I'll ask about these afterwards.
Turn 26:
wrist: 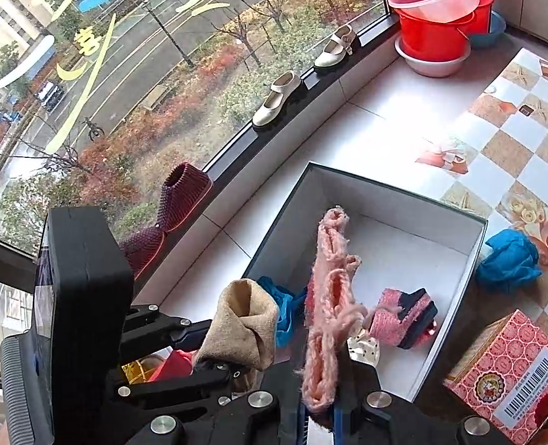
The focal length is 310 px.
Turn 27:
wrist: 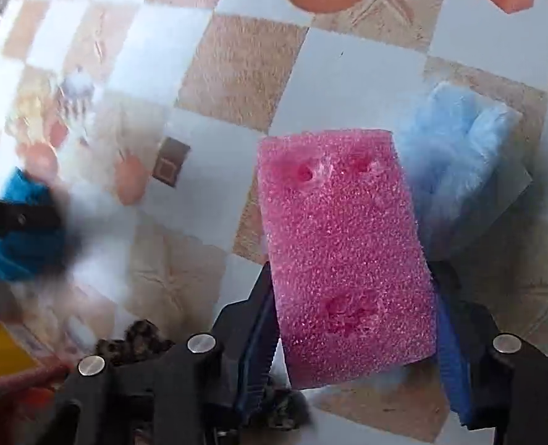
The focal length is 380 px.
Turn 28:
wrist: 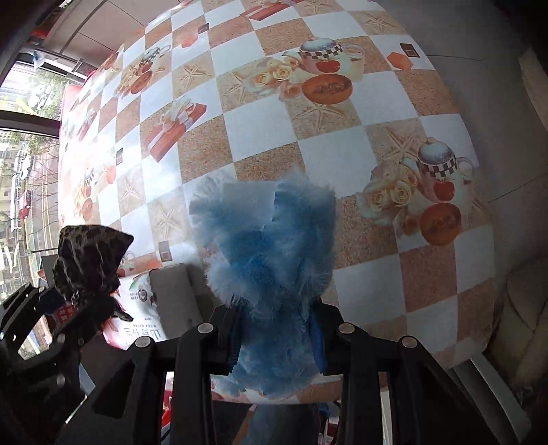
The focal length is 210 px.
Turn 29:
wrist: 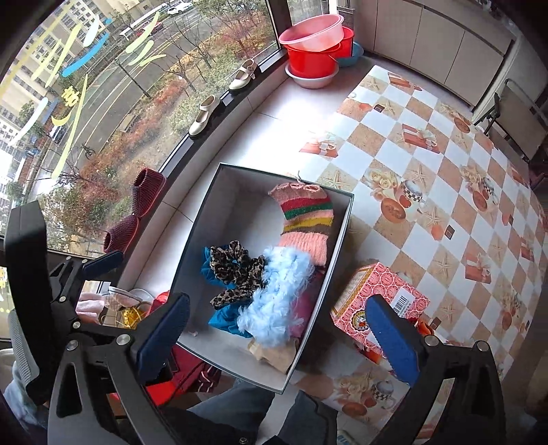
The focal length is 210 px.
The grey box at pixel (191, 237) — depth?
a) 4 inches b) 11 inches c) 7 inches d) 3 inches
b

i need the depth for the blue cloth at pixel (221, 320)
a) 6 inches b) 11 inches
b

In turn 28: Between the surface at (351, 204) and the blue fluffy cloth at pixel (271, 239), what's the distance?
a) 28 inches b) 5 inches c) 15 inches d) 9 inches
b

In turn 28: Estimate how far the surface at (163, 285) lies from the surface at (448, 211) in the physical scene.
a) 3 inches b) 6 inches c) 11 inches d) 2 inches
c

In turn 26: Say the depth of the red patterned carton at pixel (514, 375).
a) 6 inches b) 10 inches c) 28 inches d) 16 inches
a

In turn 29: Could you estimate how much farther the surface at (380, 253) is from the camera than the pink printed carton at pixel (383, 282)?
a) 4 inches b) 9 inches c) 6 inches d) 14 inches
c

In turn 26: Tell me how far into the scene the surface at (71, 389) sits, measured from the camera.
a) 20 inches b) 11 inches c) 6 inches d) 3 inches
d

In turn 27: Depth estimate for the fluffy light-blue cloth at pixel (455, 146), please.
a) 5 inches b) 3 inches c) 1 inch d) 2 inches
a

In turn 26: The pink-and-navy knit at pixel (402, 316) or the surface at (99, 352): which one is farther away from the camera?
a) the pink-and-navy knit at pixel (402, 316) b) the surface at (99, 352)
a

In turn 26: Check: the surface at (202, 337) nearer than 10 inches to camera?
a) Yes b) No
a

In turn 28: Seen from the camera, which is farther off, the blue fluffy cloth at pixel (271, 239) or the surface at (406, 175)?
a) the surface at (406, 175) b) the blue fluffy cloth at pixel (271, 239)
a

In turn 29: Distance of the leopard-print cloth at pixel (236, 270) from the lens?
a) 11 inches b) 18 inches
a

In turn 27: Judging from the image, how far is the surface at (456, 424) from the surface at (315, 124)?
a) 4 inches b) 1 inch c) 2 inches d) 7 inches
d

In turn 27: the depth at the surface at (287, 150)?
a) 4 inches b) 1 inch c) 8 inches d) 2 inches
a

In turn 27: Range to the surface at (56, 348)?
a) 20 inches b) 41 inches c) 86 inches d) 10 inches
d

